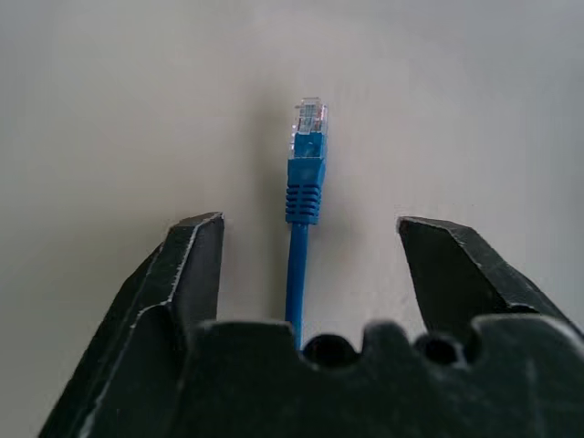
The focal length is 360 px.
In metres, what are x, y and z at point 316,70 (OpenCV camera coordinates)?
(0.011, -0.057, 0.138)

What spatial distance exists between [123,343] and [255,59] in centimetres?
11.5

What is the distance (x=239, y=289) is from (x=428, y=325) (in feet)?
0.173

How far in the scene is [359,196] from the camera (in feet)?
0.399

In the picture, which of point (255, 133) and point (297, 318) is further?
point (255, 133)

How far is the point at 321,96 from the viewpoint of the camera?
0.440ft

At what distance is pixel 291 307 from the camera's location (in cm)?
10.7

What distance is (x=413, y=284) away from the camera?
104mm

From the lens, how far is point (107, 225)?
0.354 ft

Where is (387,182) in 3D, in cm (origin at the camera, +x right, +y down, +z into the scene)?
(3.5, -1.3, 12.5)

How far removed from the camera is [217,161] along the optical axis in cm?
12.1

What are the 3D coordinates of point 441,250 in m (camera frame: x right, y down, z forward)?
(0.035, 0.007, 0.080)

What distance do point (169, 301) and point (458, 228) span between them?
0.061 meters

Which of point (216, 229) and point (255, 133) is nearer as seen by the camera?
point (216, 229)

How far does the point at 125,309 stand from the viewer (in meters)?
0.061

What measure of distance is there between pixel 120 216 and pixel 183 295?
0.182ft

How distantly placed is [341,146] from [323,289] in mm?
51

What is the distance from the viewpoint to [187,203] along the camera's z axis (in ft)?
0.374

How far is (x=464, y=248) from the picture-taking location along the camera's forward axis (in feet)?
0.233

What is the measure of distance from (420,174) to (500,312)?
2.95 inches
